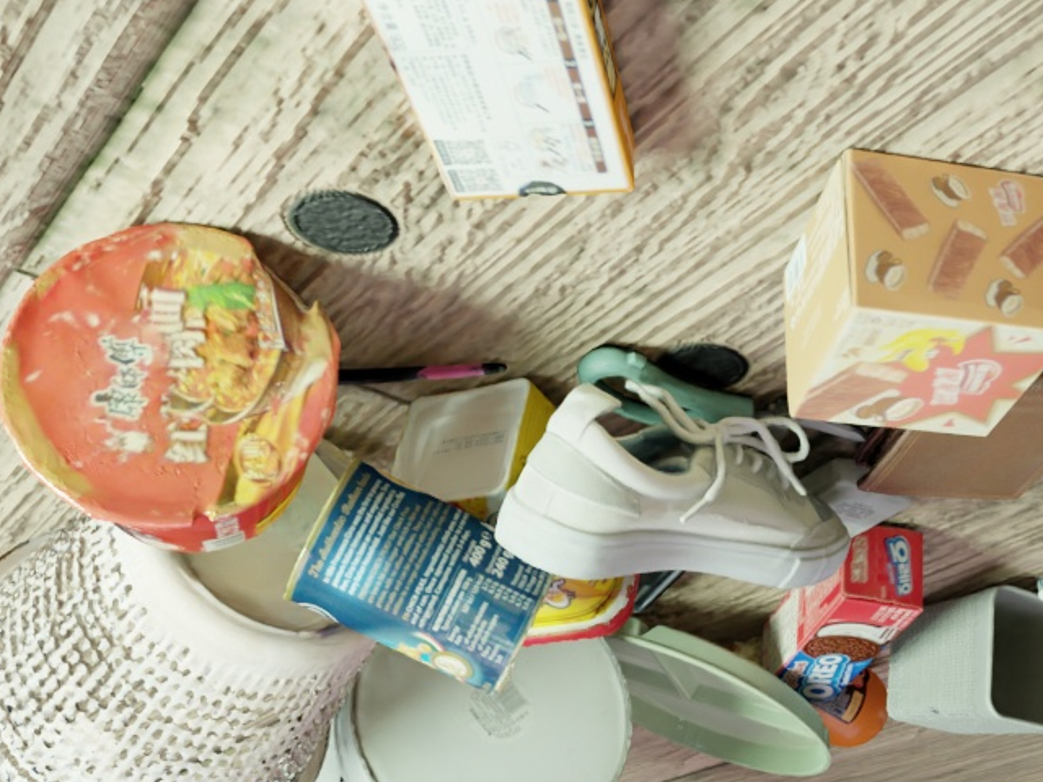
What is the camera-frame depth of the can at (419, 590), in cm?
71.5
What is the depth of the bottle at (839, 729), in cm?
114.6
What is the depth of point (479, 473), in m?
0.74
